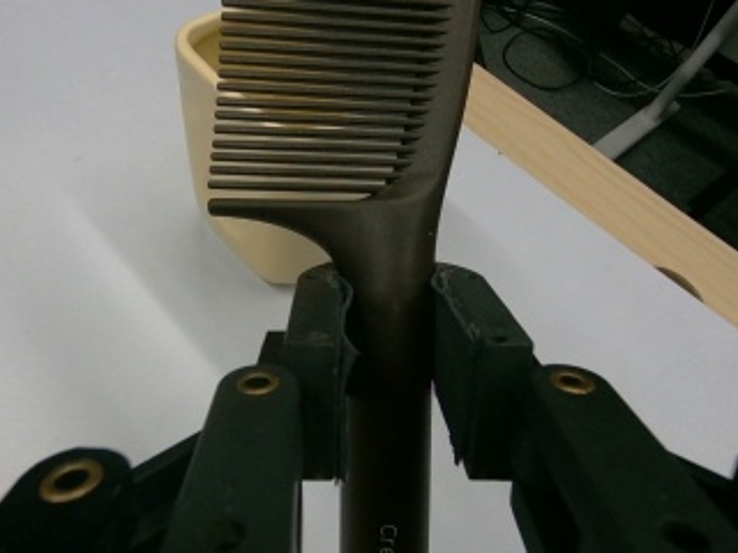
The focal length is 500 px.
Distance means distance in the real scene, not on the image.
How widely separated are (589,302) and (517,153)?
146mm

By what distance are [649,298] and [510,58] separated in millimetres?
1495

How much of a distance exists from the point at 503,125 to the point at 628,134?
1.25m

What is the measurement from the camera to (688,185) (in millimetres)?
1410

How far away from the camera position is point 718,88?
1559 millimetres

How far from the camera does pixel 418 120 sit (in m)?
0.10

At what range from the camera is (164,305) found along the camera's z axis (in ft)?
0.81

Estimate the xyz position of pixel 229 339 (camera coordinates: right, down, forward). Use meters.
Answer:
(-0.069, 0.031, 0.243)

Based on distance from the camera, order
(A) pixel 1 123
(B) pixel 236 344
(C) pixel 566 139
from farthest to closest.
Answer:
(C) pixel 566 139, (A) pixel 1 123, (B) pixel 236 344

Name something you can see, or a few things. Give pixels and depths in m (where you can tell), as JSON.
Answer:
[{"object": "comb", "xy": [354, 127], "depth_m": 0.097}, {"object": "cup", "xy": [204, 127]}]

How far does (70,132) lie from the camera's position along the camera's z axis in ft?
0.96

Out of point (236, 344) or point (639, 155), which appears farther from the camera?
point (639, 155)

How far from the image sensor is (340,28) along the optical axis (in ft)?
0.31

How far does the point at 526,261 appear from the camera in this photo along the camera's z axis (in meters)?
0.30

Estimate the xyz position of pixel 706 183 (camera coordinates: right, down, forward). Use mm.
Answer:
(937, -260, 1429)

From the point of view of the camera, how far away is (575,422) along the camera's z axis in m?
0.06

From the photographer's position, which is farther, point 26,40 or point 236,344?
point 26,40

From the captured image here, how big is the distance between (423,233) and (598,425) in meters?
0.05
